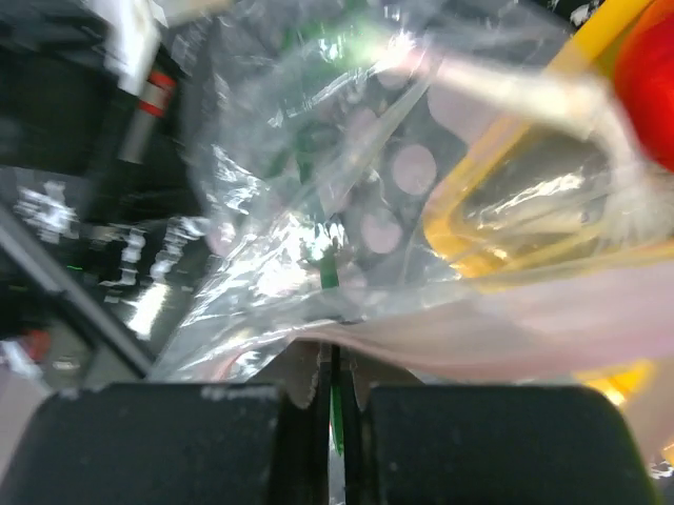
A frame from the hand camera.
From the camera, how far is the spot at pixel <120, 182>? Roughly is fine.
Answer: About 22 centimeters.
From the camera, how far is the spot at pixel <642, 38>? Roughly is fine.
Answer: About 13 centimeters.
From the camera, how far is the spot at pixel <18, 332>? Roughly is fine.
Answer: About 42 centimeters.
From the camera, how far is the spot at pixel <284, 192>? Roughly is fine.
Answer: About 28 centimeters.
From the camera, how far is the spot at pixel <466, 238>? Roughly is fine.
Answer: About 19 centimeters.
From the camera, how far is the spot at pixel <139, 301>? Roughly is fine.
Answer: About 37 centimeters.
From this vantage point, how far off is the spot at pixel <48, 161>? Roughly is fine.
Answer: I'd estimate 20 centimeters.
